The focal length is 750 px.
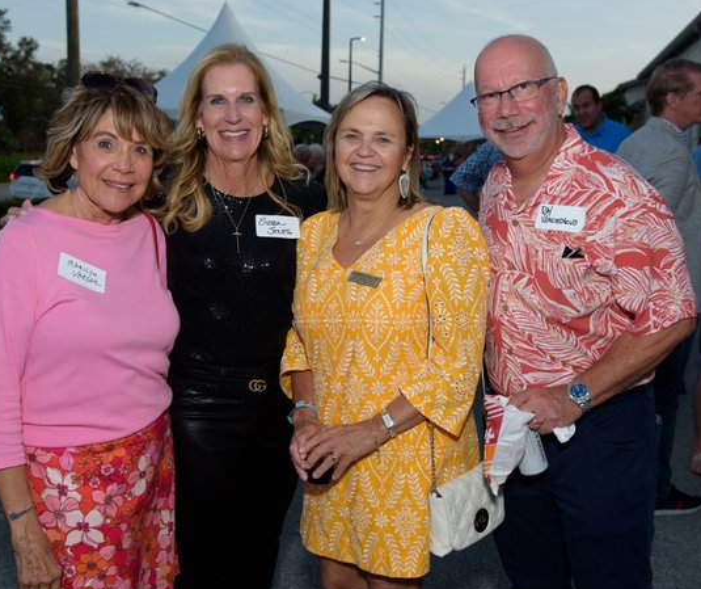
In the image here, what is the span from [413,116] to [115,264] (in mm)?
1060

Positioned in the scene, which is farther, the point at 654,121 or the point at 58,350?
the point at 654,121

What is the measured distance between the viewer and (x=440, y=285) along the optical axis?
213cm

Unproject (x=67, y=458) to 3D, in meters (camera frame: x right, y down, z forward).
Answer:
(-0.80, 0.46, 2.08)

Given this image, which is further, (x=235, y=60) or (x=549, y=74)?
(x=235, y=60)

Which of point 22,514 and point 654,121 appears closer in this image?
point 22,514

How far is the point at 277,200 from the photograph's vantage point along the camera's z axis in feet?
9.04

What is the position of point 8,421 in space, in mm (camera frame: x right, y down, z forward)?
(-919, 341, 1981)

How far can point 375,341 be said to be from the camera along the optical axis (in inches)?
87.6

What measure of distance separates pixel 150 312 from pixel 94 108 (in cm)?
63

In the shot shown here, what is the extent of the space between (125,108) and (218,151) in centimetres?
51

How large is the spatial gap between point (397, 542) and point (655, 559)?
2050 mm

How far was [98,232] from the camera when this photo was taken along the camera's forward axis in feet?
7.29

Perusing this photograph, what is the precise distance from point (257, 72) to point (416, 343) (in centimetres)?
123

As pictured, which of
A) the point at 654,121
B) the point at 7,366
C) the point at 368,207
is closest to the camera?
the point at 7,366

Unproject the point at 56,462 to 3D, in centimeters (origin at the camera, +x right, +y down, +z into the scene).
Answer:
(-82, 47, 207)

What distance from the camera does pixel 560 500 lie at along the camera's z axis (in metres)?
2.29

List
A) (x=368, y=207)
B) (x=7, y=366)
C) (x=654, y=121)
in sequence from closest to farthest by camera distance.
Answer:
(x=7, y=366), (x=368, y=207), (x=654, y=121)

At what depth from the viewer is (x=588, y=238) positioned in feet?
6.91

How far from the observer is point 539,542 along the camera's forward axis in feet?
7.96

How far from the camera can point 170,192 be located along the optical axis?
2661 millimetres

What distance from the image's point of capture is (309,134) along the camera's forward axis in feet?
134

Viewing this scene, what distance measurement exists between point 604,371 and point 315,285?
911 millimetres
